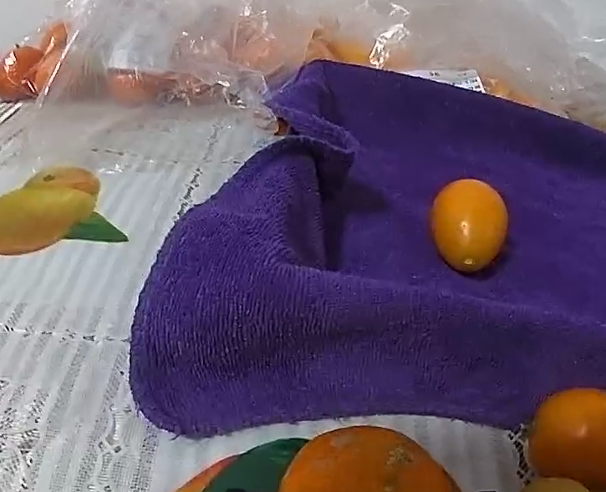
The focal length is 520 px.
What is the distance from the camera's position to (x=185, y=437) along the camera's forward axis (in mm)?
132

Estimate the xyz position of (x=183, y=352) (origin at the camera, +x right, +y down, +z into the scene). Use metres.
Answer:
(-0.032, 0.027, 0.132)

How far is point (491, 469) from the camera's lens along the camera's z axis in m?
0.132

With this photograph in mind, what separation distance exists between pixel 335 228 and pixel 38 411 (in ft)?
0.427

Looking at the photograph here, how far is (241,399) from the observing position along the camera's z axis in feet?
0.442

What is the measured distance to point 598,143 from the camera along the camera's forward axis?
298 millimetres

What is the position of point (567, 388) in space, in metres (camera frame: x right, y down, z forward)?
(0.080, 0.041, 0.137)

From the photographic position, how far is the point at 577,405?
123 mm

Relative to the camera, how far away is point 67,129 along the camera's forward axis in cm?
27.4

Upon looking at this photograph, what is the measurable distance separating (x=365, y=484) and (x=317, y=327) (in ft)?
0.153

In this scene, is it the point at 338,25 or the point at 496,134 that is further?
the point at 338,25

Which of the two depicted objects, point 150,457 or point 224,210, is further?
point 224,210

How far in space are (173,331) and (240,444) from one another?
36mm

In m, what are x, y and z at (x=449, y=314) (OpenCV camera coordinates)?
(0.039, 0.018, 0.133)

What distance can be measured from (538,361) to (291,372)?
0.235 feet

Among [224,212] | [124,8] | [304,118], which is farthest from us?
[124,8]

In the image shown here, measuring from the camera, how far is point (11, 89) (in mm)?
307

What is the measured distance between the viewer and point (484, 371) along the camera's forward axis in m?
0.138

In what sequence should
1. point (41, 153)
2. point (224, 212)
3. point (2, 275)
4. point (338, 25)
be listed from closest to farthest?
point (224, 212)
point (2, 275)
point (41, 153)
point (338, 25)

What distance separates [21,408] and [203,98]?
8.41 inches

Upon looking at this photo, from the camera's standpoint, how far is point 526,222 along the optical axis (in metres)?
0.239

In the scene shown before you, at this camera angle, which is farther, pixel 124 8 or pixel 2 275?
pixel 124 8

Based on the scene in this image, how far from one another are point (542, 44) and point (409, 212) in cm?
22.6
